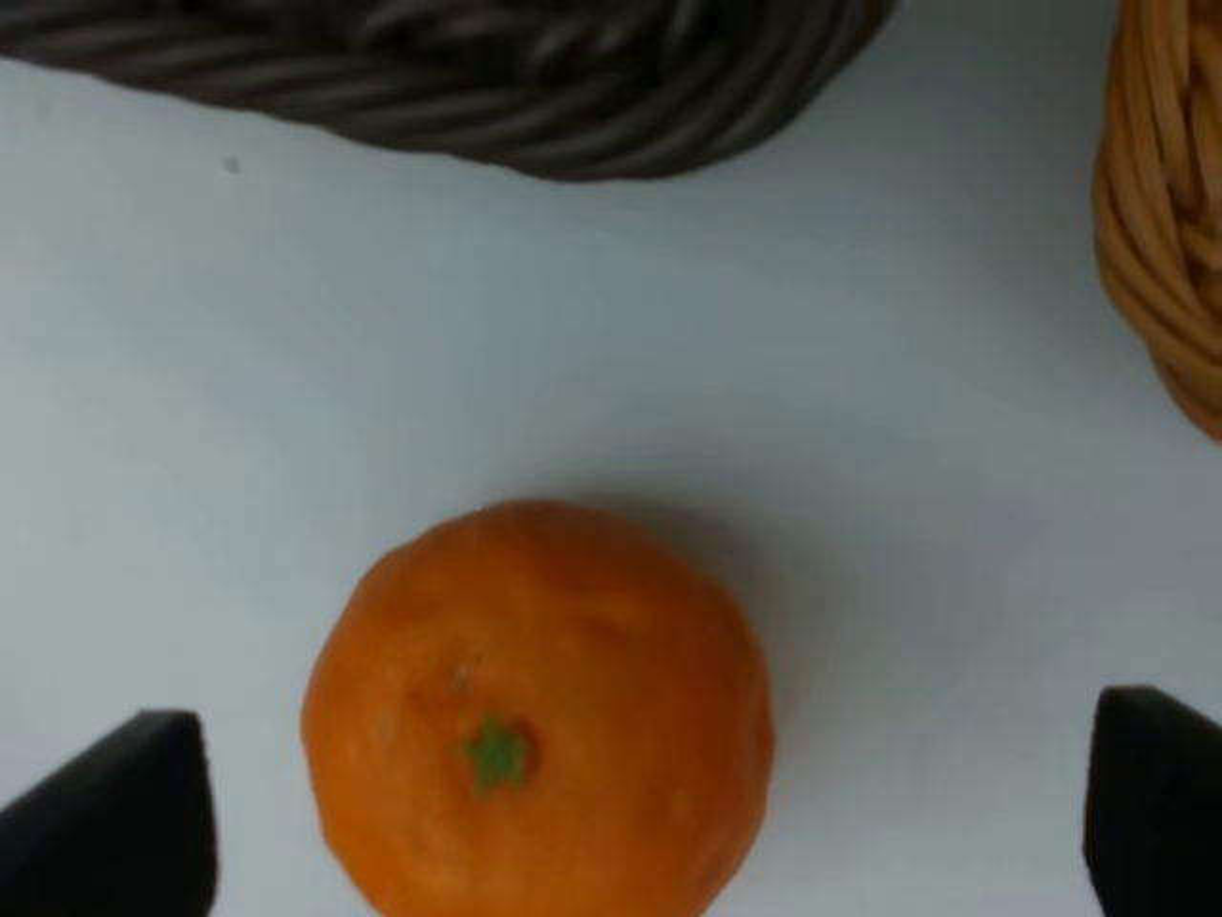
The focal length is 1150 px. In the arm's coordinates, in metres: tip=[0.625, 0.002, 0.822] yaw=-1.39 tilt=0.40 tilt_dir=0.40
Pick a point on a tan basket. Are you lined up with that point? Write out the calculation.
Tan basket: pixel (1159, 157)
Going straight down, the gripper lands at: (668, 677)
Error right in the picture: about 0.061 m
Error up in the picture: about 0.068 m
Picture right, in the arm's axes = (cos(yaw), sin(yaw)) = (cos(-1.39), sin(-1.39)) = (0.180, -0.984)
Picture up, in the arm's axes = (-sin(yaw), cos(yaw)) = (0.984, 0.180)
Move = error right * picture right + error up * picture up = 0.061 * (0.180, -0.984) + 0.068 * (0.984, 0.180) = (0.078, -0.048) m
Goal = tip + move = (0.625, 0.002) + (0.078, -0.048) = (0.703, -0.046) m
Length of the move = sqrt(0.078^2 + (-0.048)^2) = 0.092 m
Lined up (within 0.02 m)? 0.092 >= 0.02, so no
